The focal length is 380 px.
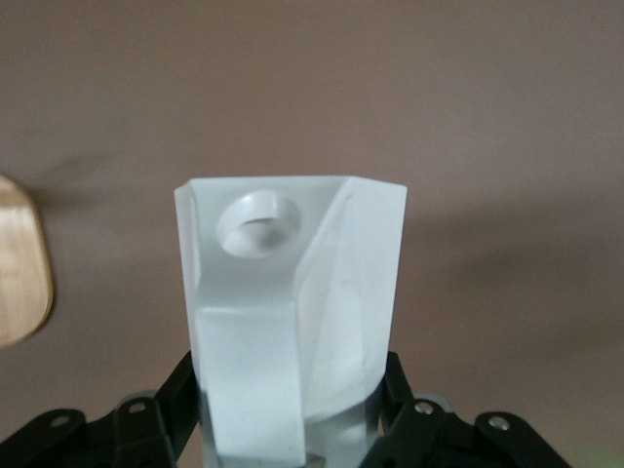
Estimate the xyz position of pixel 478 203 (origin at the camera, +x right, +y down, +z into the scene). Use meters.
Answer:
(0.242, -0.052, 0.558)

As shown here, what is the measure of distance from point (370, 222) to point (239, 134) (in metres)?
0.419

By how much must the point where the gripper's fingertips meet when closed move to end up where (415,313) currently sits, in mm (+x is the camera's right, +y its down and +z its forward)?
(159, 49, 392)

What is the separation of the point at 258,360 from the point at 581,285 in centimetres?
66.6

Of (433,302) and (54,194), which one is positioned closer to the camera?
(54,194)

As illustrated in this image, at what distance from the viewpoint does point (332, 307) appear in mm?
114

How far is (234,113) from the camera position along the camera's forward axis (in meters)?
0.500

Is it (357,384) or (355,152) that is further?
(355,152)

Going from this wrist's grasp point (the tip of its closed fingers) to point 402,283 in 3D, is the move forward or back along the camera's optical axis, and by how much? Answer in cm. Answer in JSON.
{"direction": "forward", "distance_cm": 38.5}

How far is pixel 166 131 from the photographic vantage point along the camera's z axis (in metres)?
0.490

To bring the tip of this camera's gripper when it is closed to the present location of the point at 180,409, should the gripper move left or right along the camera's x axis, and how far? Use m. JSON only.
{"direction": "left", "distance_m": 0.034}

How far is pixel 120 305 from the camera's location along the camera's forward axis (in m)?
0.497

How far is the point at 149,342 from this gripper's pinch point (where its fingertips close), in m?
0.409

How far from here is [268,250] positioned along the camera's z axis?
0.108 meters

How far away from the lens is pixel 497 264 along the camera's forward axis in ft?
1.869

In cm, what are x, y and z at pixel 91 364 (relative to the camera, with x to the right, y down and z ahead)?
(-29.7, 16.7, 49.7)

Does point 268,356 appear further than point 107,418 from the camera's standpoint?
No

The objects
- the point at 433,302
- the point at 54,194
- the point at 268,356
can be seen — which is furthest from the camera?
the point at 433,302

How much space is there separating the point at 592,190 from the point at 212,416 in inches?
26.74

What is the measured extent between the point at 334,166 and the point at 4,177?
41.3cm

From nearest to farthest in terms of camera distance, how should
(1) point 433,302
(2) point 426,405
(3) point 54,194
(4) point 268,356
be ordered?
(4) point 268,356 < (2) point 426,405 < (3) point 54,194 < (1) point 433,302

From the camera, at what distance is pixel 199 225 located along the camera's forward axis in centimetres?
10.6

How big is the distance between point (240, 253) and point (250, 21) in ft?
1.602

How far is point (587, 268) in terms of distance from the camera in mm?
593

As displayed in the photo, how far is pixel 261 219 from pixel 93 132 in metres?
0.469

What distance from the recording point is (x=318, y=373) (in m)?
0.115

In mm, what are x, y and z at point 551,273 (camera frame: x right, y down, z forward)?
(368, 55, 584)
